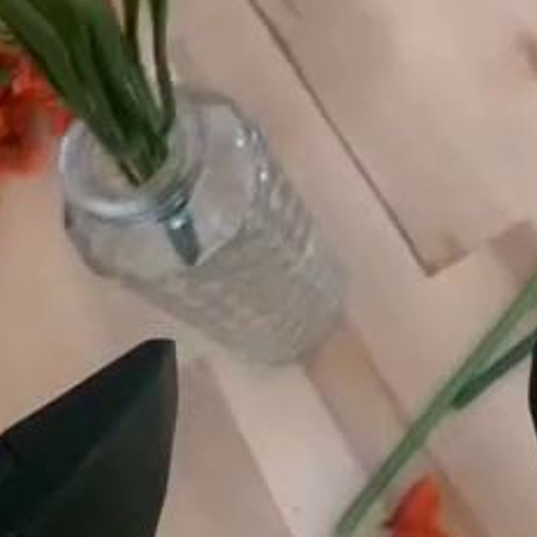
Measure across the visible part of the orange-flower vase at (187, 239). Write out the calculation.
Actual size ≈ 4.9 cm
Opposite edges: (120, 281), (285, 179)
Apparent size = sqrt((285 - 120)^2 + (281 - 179)^2) = 194 px
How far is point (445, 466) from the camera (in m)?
0.256
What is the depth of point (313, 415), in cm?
27.1
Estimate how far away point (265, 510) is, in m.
0.265
